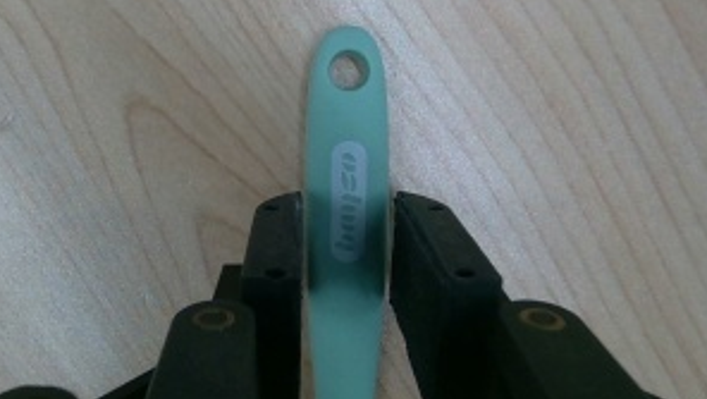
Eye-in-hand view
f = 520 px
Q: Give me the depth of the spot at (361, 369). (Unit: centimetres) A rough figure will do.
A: 10 centimetres.
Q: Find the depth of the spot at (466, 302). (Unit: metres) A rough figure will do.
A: 0.07 metres.
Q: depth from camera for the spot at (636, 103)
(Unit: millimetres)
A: 121 millimetres.
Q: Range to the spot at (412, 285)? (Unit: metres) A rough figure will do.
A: 0.09 metres.
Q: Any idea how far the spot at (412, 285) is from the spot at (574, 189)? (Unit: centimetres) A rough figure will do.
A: 6 centimetres.
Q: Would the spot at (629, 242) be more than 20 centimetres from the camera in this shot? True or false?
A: False.
